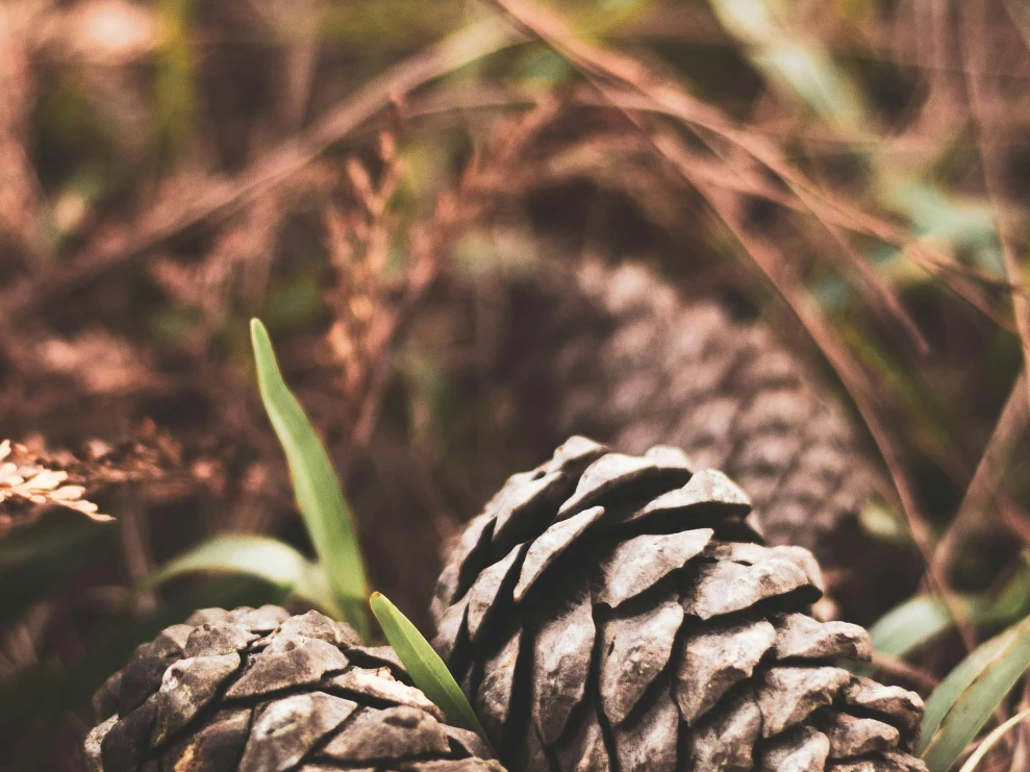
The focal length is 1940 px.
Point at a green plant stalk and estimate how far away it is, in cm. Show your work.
Pixel: (313, 488)
Endpoints: (255, 321), (368, 634)
Size in the image = √((368 − 255)² + (634 − 321)²) = 333 px
Actual size ≈ 4.1 cm
Distance from the camera = focal length × actual size / size in the image = 1940 × 4.1 / 333 = 23.9 cm
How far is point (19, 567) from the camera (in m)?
0.258
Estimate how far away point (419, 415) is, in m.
0.290
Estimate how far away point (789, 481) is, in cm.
25.7
